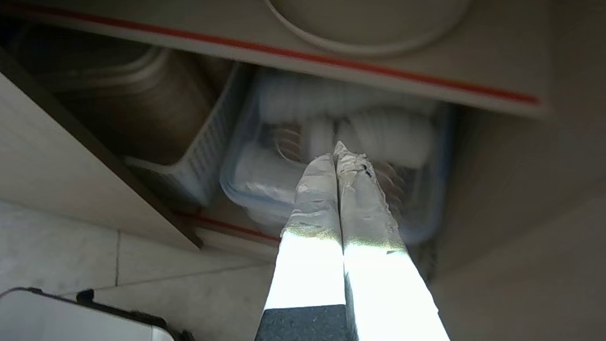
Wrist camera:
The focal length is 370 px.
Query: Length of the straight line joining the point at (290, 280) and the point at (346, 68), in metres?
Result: around 0.284 metres
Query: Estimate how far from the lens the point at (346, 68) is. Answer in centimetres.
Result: around 33.4 centimetres
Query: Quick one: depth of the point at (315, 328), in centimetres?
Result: around 6.8 centimetres
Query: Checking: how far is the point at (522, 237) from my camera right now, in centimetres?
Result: around 29.8 centimetres
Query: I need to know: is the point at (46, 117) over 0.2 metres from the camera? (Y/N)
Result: Y
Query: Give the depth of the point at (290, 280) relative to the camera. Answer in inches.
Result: around 3.1 inches
